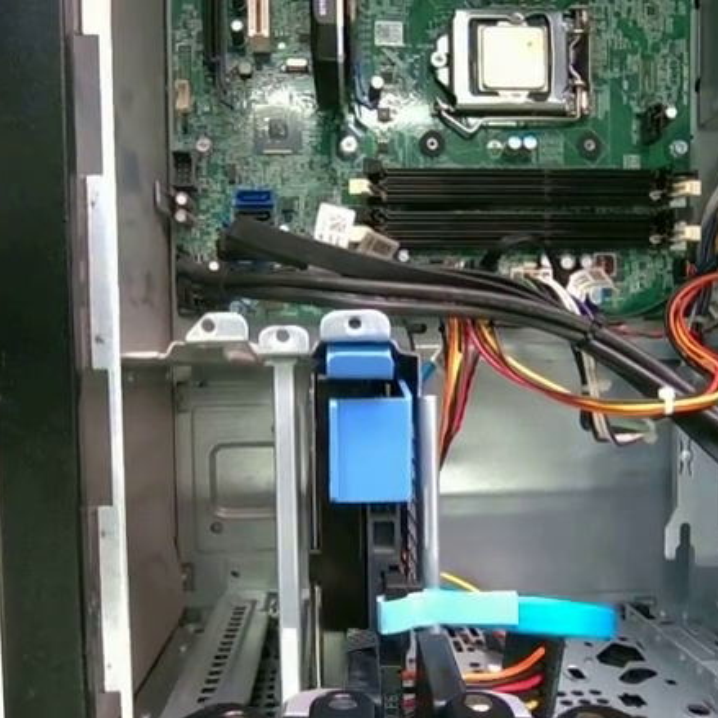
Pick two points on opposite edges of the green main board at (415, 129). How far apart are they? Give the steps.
Real size ≈ 24.4 cm
Endpoints: (174, 129), (689, 129)
Apparent size = 689 − 174 = 515 px
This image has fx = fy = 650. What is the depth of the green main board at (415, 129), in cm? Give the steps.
Distance = focal length × real size / apparent size = 650 × 24.4 / 515 = 30.8 cm
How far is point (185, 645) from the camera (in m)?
0.281
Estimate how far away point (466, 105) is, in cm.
29.7
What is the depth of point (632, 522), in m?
0.330
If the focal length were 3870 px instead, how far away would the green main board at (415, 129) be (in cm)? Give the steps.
Distance = focal length × real size / apparent size = 3870 × 24.4 / 515 = 183.4 cm
